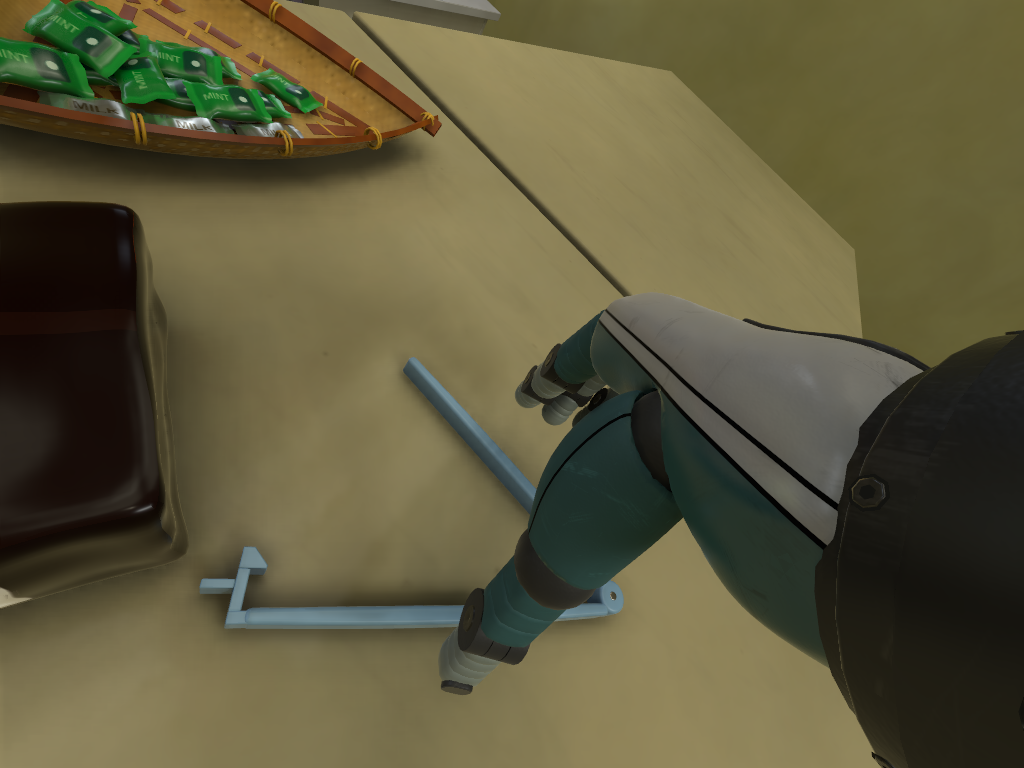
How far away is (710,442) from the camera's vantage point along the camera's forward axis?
6.7cm

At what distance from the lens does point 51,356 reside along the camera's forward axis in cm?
11.4

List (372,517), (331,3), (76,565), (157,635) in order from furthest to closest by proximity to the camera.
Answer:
(331,3), (372,517), (157,635), (76,565)

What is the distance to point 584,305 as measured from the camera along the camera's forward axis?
38.0 centimetres

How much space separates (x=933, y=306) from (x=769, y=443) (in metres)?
3.01

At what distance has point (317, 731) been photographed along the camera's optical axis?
15.1 centimetres

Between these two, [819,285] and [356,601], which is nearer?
[356,601]

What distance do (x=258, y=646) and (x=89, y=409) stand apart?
9.8 centimetres

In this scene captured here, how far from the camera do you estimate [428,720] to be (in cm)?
16.8

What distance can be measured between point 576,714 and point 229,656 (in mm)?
145

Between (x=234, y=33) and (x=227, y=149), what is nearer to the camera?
(x=227, y=149)

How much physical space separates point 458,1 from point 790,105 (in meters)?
1.54

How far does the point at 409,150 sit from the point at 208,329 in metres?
0.24

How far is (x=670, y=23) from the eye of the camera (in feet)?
6.74

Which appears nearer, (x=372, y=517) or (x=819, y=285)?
(x=372, y=517)

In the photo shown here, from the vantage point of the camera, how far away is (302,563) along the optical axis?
17.5 cm

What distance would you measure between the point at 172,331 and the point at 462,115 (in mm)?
378

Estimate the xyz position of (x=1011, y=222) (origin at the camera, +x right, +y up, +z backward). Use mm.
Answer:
(2181, 705, -1912)

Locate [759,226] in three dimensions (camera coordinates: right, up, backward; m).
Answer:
(0.478, 0.304, -0.846)

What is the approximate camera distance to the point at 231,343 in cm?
20.7

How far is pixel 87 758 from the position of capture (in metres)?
0.12

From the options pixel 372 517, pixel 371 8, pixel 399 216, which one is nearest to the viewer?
pixel 372 517

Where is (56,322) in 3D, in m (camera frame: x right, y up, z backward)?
(-0.122, 0.016, -0.117)
